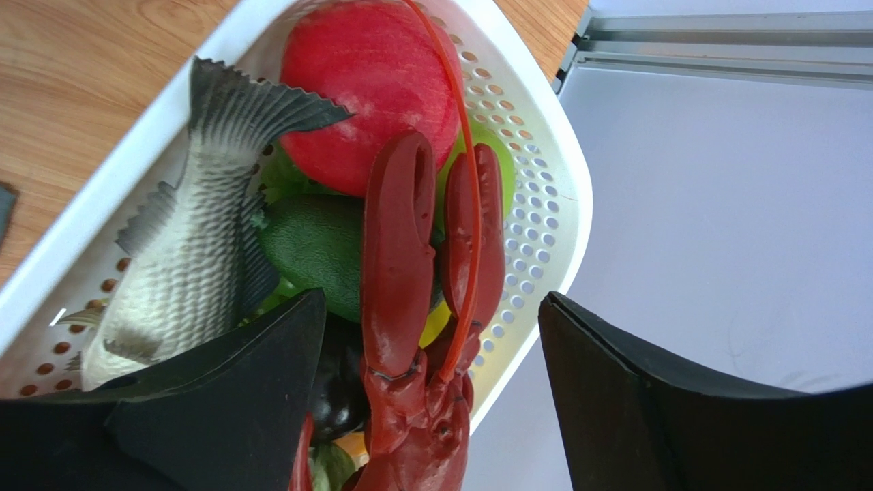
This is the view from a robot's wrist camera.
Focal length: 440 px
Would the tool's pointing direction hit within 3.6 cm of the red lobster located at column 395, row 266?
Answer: Yes
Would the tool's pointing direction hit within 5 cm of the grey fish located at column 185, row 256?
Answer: No
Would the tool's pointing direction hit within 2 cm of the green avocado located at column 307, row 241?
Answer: No
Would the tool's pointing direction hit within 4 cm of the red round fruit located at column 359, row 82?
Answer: No
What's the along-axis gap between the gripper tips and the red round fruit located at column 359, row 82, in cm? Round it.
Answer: 5 cm
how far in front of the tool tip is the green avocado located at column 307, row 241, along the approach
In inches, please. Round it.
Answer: 1 in
